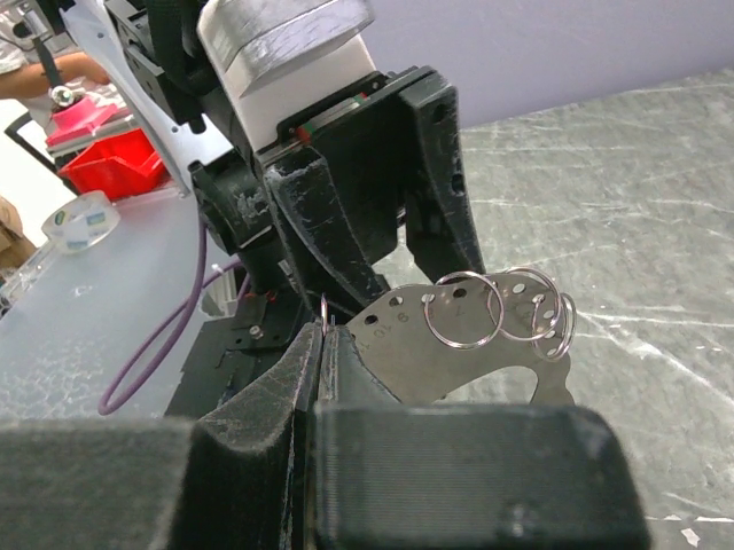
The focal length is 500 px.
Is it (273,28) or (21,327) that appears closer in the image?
(273,28)

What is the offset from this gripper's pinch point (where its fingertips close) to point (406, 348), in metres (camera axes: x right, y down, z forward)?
(0.024, 0.006, 0.013)

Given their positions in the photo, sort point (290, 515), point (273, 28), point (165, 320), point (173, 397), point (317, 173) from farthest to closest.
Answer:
point (165, 320) → point (173, 397) → point (317, 173) → point (273, 28) → point (290, 515)

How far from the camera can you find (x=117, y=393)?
474 millimetres

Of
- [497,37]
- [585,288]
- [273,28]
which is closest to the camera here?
[273,28]

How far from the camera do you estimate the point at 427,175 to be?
0.20 metres

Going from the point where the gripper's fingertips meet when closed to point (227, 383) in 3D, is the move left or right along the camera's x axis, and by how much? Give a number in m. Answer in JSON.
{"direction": "left", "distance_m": 0.112}

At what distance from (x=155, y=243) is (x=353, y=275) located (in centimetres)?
58.4

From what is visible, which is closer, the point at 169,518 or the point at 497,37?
the point at 169,518

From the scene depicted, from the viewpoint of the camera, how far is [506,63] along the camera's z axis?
62.6 centimetres

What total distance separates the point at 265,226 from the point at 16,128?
1557mm

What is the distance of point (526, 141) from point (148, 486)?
2.030ft

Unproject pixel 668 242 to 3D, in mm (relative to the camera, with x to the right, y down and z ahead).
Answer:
(243, -26, 408)

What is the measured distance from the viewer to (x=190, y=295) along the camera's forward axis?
538 mm

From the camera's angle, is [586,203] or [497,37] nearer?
[586,203]

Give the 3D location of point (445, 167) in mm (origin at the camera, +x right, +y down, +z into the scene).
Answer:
(32, -44, 204)

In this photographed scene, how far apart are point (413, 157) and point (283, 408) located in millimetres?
145

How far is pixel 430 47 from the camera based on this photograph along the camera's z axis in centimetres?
62.4

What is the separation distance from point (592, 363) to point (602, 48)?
437 mm

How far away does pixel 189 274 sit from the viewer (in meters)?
0.60

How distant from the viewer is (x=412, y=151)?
0.666ft

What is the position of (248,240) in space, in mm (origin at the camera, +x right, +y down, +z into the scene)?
(-105, -31, 436)

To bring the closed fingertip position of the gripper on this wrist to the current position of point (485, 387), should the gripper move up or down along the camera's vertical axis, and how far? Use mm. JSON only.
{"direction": "down", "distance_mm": 63}

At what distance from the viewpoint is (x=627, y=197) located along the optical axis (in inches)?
18.23

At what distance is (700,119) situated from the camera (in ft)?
1.70

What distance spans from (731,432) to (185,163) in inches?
17.02

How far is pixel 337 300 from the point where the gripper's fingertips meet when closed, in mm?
74
